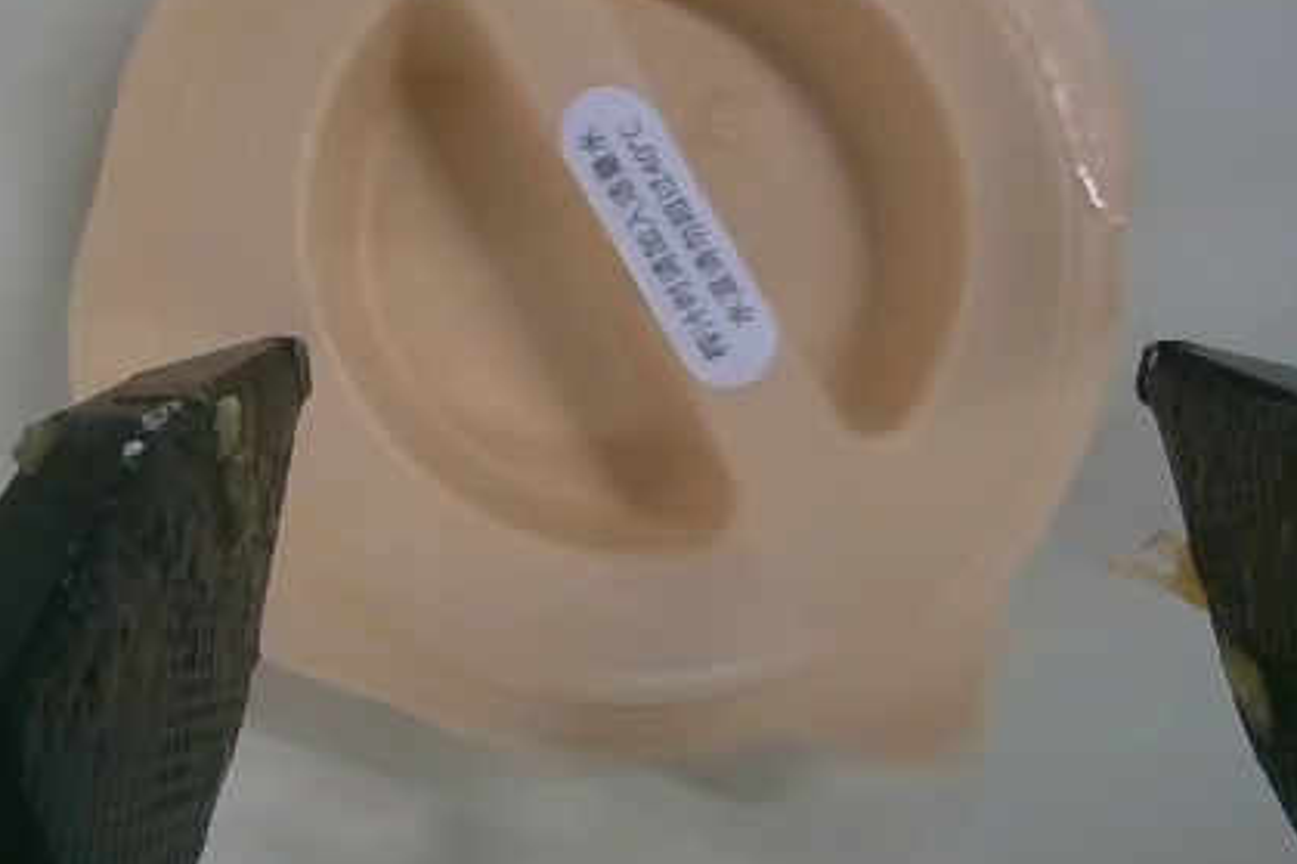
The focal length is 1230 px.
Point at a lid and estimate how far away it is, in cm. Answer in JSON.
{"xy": [617, 224], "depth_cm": 14.0}
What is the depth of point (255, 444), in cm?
8.9
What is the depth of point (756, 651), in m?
0.138
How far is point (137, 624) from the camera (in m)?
0.067
